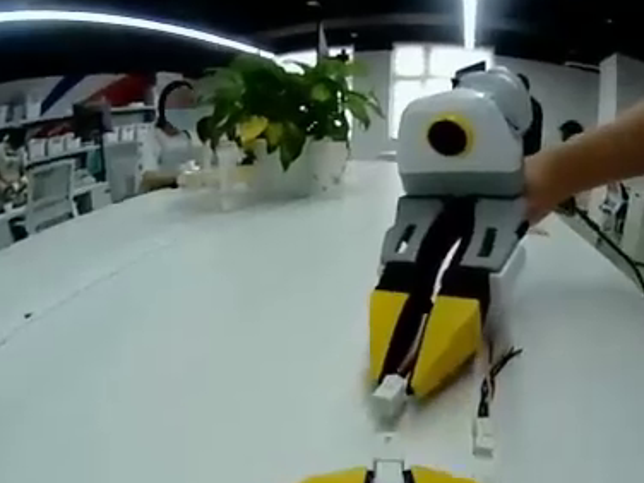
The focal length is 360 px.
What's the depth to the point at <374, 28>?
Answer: 488.9 centimeters
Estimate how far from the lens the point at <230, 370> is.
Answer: 19.3 centimeters
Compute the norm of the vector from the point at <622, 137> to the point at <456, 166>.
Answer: 20.0 centimeters
